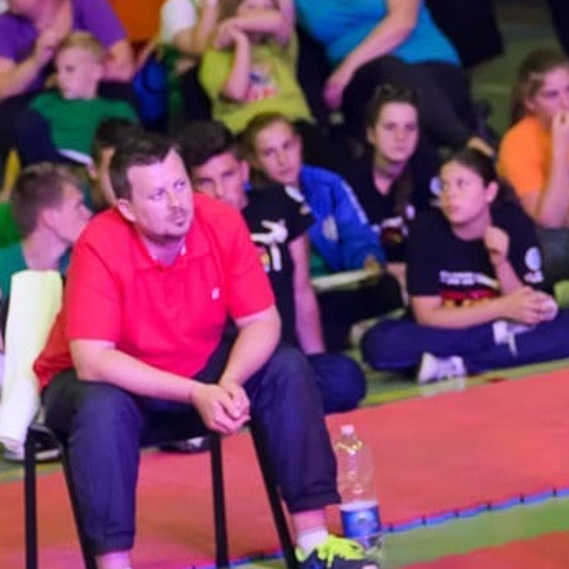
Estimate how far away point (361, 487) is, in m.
11.15
